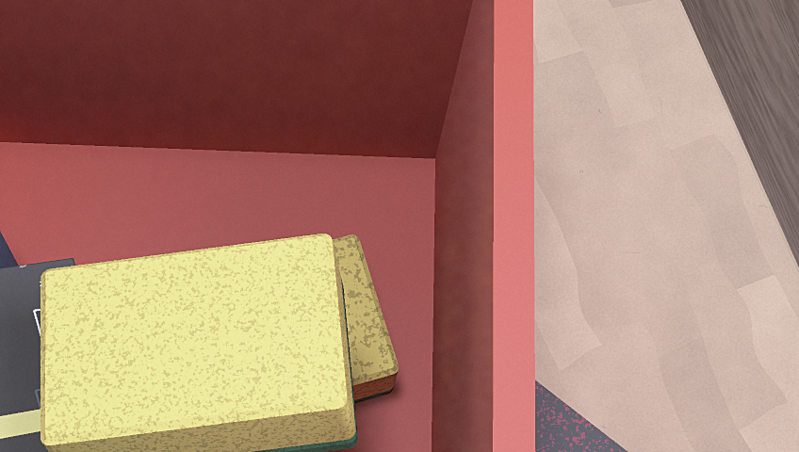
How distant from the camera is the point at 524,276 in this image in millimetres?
478

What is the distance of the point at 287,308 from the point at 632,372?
23.1 cm

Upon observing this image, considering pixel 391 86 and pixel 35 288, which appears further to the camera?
pixel 391 86

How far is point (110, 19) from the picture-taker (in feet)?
1.937

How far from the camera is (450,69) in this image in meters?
0.626

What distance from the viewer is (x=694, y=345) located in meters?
0.703

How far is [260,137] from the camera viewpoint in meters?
0.697

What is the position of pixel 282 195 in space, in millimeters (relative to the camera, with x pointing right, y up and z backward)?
(-48, 13, -709)

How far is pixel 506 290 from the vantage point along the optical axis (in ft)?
1.562

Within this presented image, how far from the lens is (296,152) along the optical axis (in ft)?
2.339

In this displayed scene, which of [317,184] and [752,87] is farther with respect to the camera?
[752,87]

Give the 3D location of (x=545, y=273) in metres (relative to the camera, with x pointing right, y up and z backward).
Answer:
(0.060, -0.020, -0.709)

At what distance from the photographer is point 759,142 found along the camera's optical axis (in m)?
1.710

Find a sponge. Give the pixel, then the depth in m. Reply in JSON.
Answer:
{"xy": [199, 352], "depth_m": 0.503}

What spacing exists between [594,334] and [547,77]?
11.3cm

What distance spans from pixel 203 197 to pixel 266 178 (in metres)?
0.027

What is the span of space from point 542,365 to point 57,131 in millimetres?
217

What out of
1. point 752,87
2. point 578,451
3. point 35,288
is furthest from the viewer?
point 752,87
